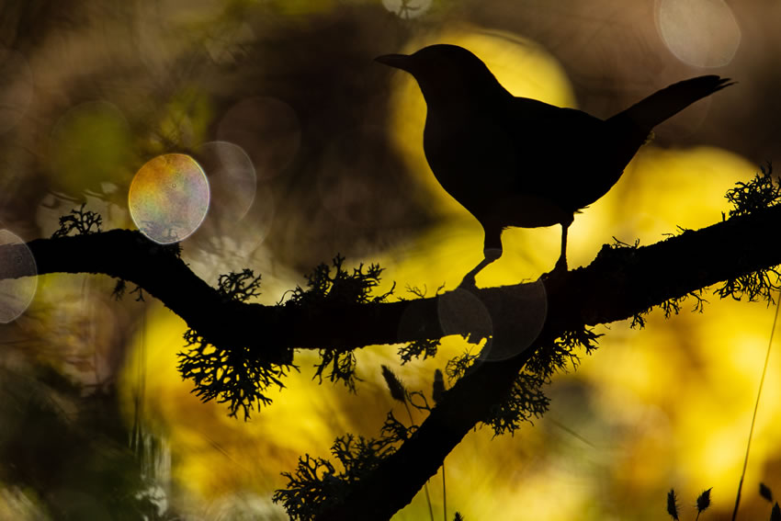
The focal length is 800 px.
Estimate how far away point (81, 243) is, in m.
0.416
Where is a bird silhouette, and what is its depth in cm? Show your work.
Location: (525, 143)
Edges: (425, 135), (726, 85)
Apparent span = √((726 - 425)² + (135 - 85)²) = 305 px
Actual span ≈ 19.0 cm
Depth = focal length × actual span / apparent span = 800 × 19.0 / 305 = 49.8 cm
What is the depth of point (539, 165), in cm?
49.0
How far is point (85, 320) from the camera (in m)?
0.661
